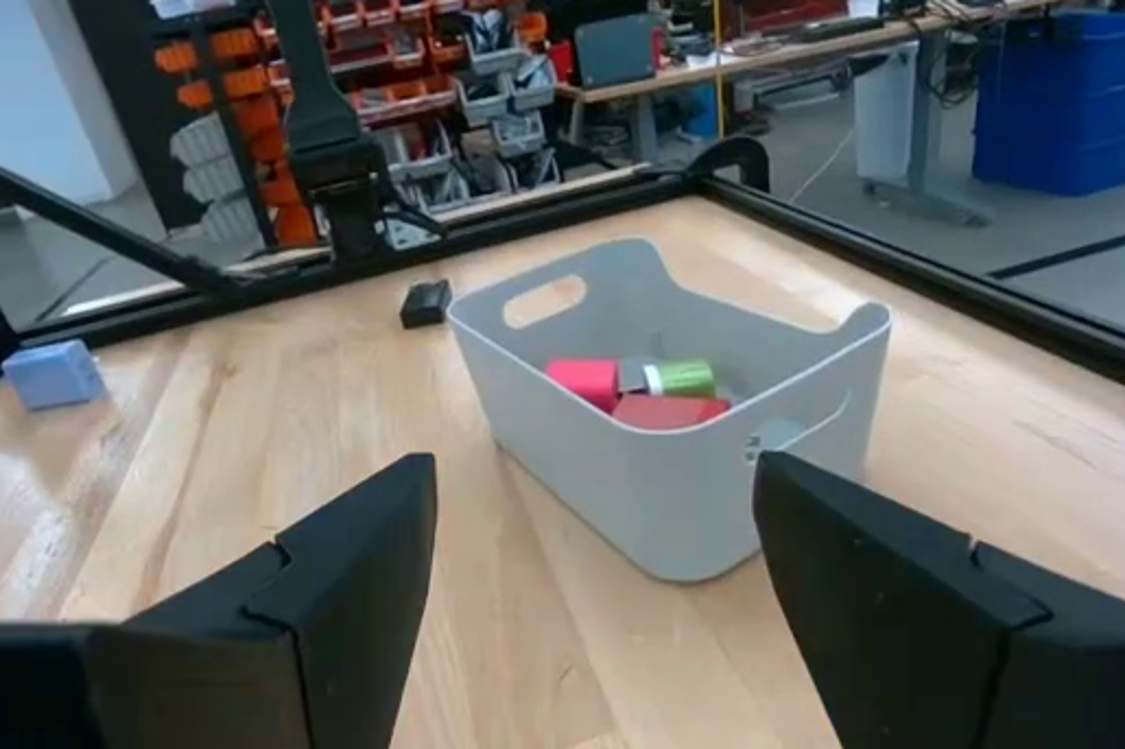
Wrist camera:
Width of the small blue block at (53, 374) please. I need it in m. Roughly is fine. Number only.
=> 0.07
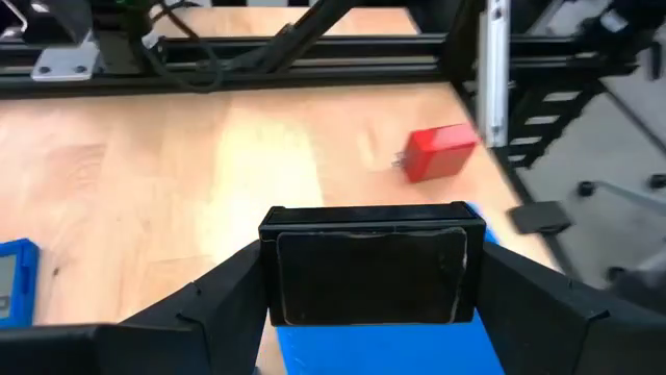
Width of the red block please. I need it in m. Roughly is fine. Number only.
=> 0.06
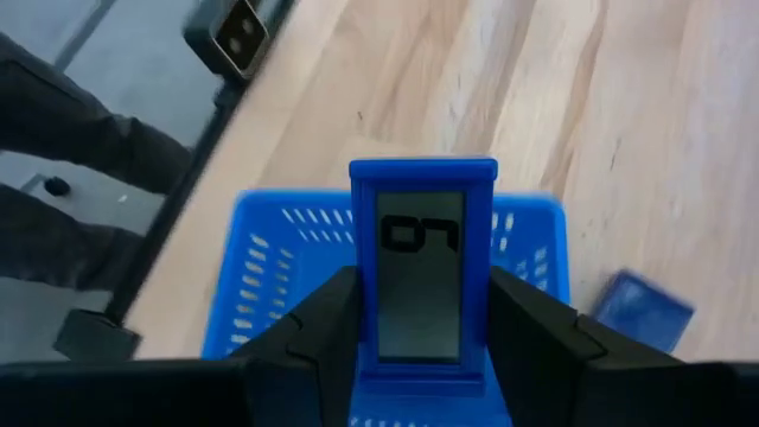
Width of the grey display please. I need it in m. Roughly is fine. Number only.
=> 0.02
